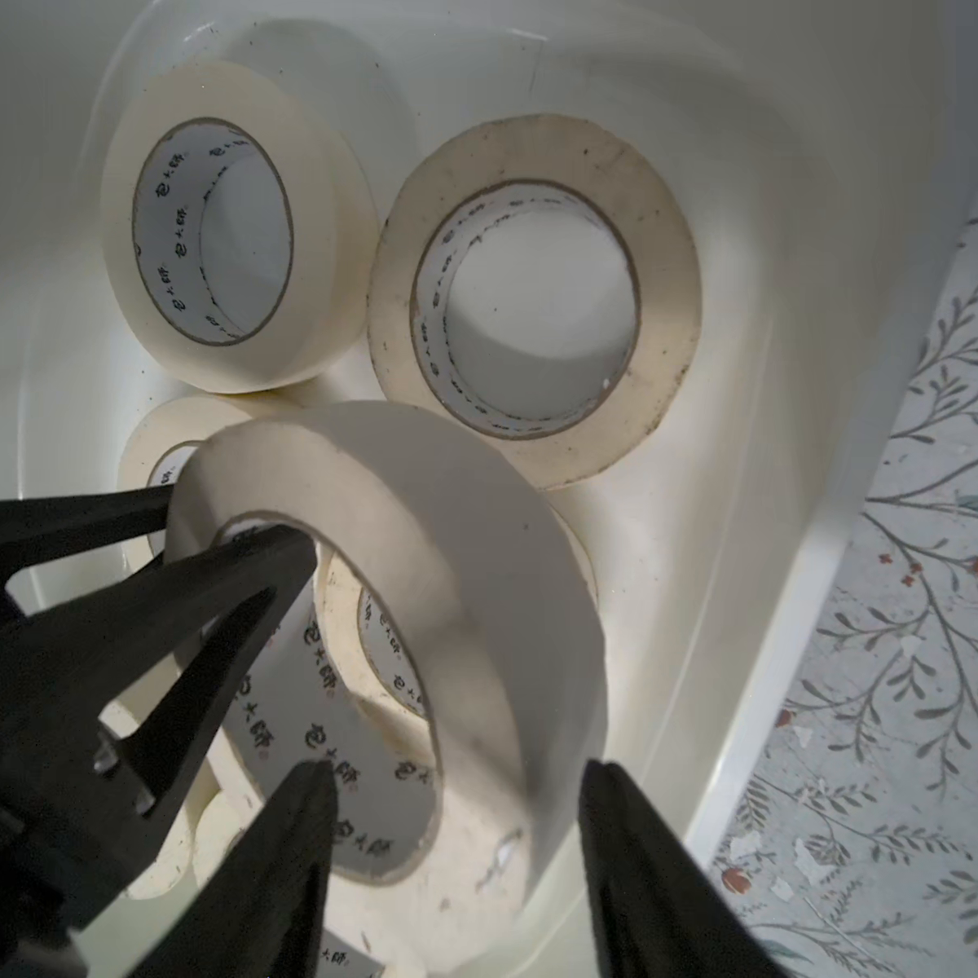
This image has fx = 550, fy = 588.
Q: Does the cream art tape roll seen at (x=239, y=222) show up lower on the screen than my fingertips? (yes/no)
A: no
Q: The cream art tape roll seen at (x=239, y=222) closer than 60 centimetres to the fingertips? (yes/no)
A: yes
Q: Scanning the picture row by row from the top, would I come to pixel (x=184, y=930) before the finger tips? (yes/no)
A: no
